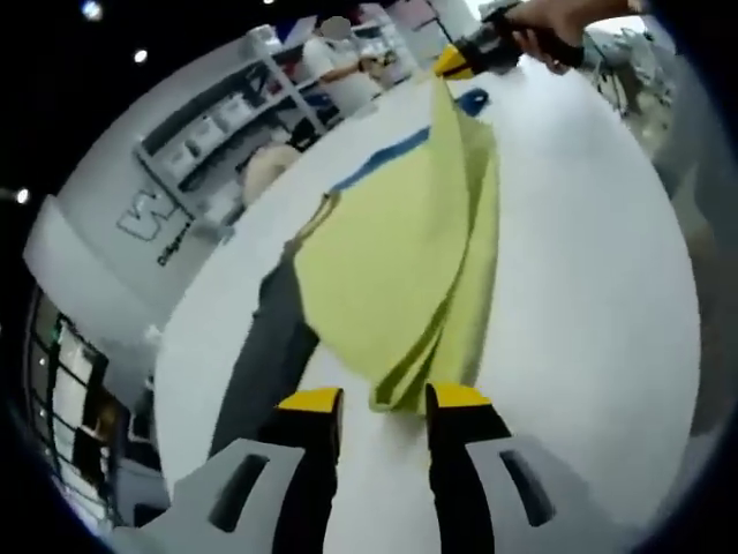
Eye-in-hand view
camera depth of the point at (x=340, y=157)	60.0 cm.
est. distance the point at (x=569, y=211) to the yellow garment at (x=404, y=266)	16.1 cm.
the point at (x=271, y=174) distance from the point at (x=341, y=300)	137.0 cm.
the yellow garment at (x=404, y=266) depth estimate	21.5 cm.
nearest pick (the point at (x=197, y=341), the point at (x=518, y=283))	The point at (x=518, y=283).
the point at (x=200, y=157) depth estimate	145.7 cm.
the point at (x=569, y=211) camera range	15.8 cm.
